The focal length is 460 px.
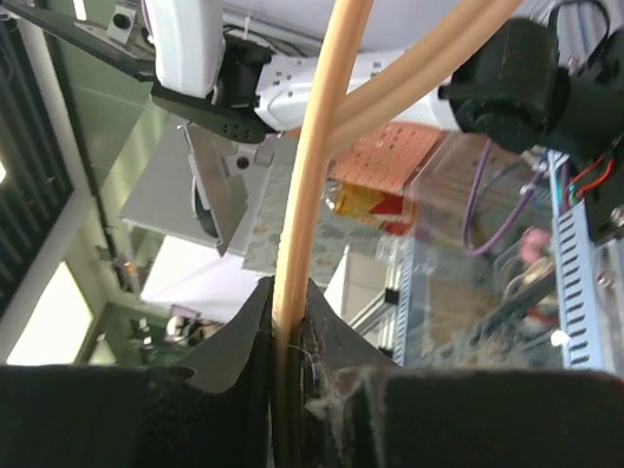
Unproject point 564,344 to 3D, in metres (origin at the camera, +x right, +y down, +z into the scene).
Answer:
(0.209, 0.092, 0.392)

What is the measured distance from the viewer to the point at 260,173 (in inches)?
105.77

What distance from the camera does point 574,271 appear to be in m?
0.404

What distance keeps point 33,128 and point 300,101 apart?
3889 mm

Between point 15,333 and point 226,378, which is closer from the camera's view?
point 226,378

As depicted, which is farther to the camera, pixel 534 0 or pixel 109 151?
pixel 109 151

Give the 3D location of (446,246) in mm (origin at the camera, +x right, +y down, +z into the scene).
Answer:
(202, 19, 710)

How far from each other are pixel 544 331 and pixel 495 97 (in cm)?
21.6

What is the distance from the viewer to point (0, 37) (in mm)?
2824

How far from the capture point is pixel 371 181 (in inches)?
37.05

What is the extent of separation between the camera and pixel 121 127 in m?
3.816

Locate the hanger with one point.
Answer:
[322, 117]

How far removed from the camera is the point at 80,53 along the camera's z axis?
3198mm

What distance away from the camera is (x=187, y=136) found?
2.059ft

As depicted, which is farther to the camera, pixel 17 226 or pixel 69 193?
pixel 69 193

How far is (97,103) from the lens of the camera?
361.3cm

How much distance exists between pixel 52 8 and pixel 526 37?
3.449 m

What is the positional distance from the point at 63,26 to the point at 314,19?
0.374m
